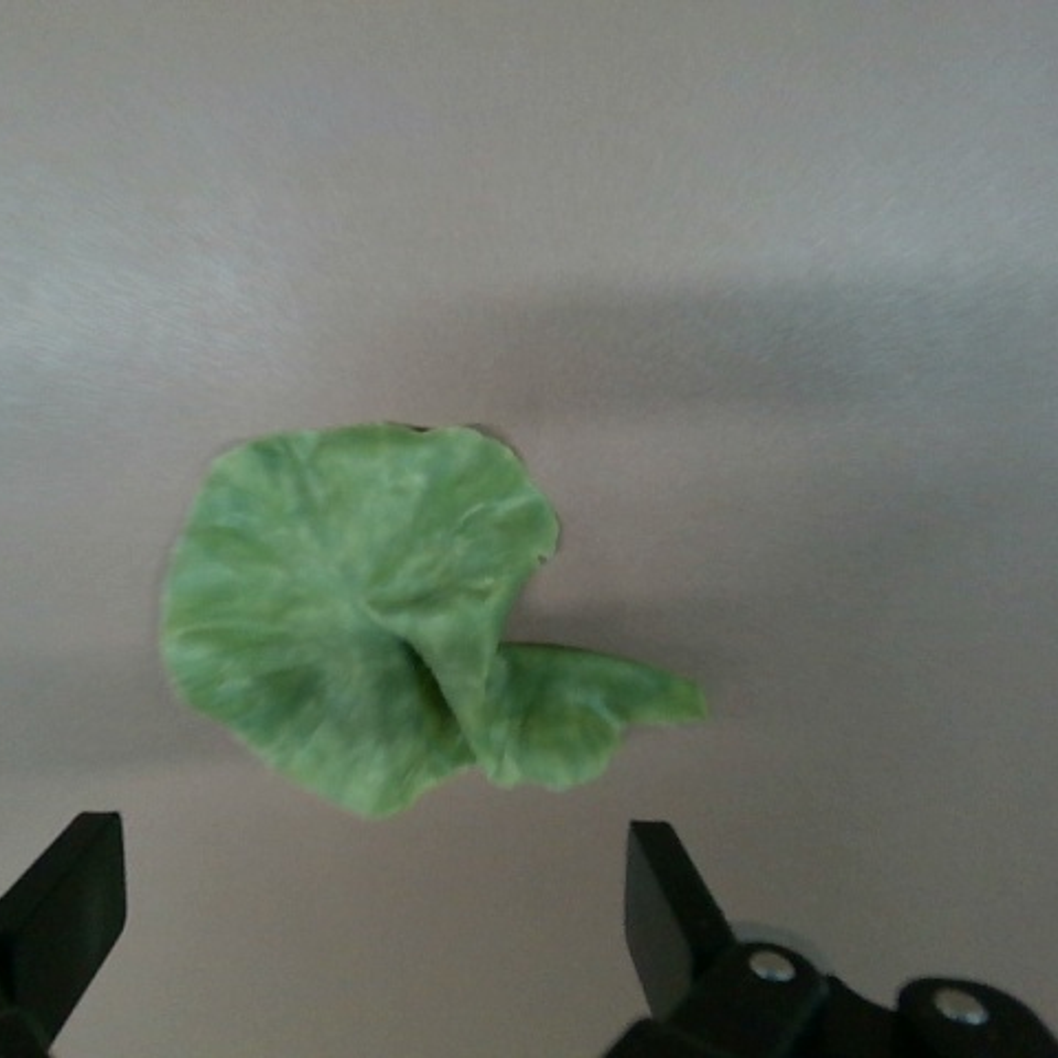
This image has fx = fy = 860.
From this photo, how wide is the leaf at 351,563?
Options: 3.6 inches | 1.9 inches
3.6 inches
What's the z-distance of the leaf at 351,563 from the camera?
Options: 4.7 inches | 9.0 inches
9.0 inches
